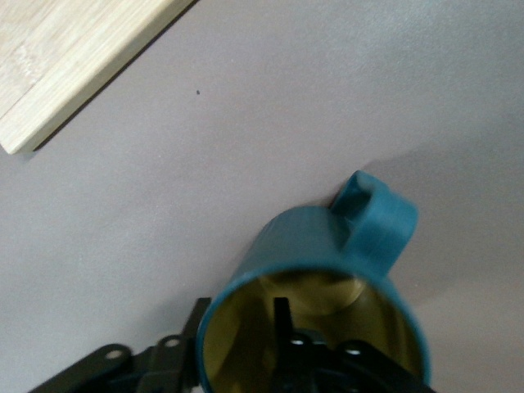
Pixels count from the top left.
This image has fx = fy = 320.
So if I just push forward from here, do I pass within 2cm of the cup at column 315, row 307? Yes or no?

No.

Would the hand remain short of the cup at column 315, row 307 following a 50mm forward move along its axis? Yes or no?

No.

